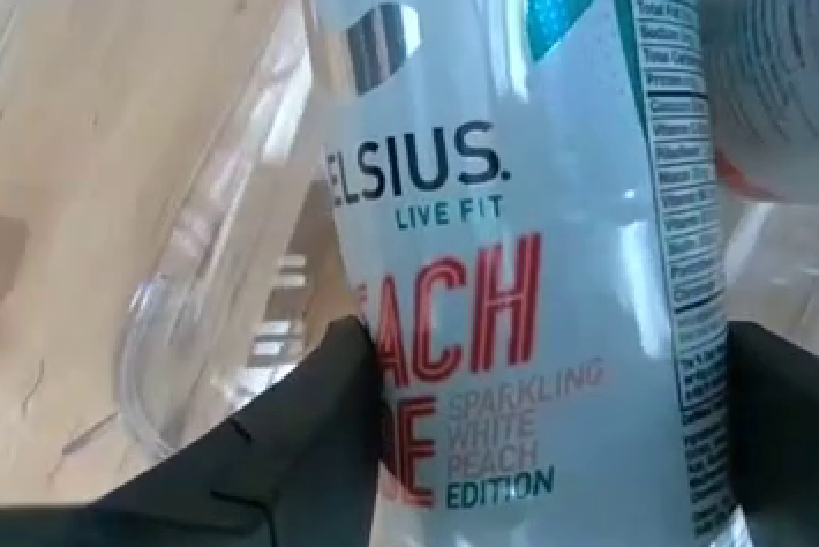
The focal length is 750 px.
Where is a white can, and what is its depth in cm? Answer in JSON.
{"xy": [524, 158], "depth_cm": 8.3}
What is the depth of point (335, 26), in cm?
9.0
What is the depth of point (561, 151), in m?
0.083
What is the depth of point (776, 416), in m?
0.082
